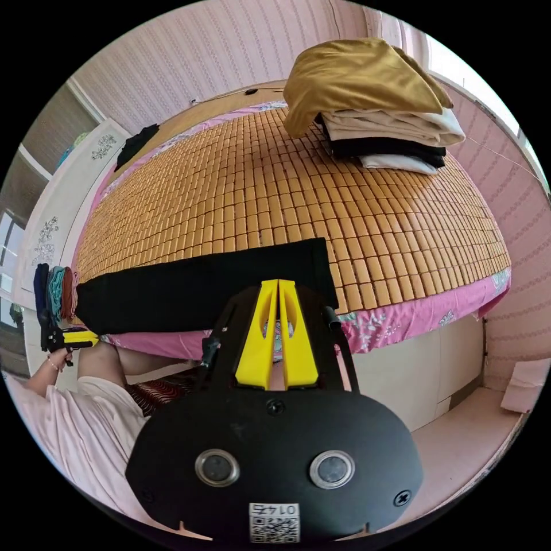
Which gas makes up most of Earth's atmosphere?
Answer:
Nitrogen
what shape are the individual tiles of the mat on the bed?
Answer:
Small rectangles
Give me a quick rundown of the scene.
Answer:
A bed covered by a tan tiled mat over pink floral fabric has a pile of folded clothes on it and a black garment laid out near the front edge. A person in a light top is at the lower left, next to some rolled or folded cloth items. A black gripper with yellow fingers is in the foreground, and the walls are pink and patterned.
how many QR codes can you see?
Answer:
There is one QR code.
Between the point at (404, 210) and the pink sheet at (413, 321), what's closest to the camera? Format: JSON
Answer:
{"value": "pink sheet at (413, 321)"}
